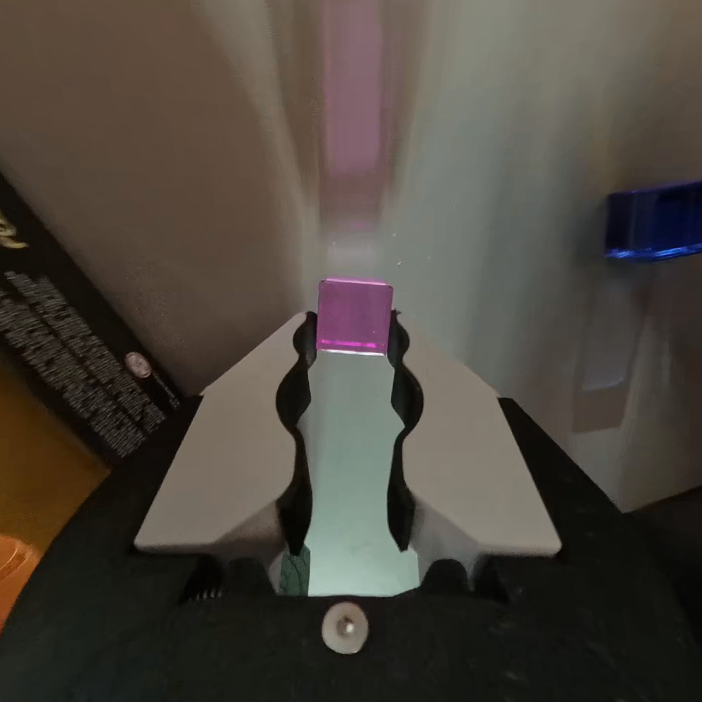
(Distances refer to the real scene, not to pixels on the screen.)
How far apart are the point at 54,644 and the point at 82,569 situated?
0.40 inches

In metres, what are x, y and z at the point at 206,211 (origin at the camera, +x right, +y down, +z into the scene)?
(-0.056, -0.053, 0.152)

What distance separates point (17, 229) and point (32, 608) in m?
0.129

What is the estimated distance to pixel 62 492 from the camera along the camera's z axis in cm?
12.2

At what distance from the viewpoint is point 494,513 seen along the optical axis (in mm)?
68

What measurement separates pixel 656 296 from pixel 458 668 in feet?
0.604

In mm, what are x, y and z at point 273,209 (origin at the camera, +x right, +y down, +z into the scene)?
(-30, -54, 153)

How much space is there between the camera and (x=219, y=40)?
13.5 cm

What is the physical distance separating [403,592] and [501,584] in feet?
0.623

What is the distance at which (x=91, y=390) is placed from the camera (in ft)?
0.415

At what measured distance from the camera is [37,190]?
0.480ft

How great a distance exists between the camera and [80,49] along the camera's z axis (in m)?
0.134

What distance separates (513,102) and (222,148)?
0.351 feet

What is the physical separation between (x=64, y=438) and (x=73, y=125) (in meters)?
0.109

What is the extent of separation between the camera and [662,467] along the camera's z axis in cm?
20.0

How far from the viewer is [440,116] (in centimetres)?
14.5

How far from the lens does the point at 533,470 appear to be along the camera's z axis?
0.076 metres

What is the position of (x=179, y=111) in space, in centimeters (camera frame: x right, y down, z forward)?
(-6.1, -8.4, 14.1)
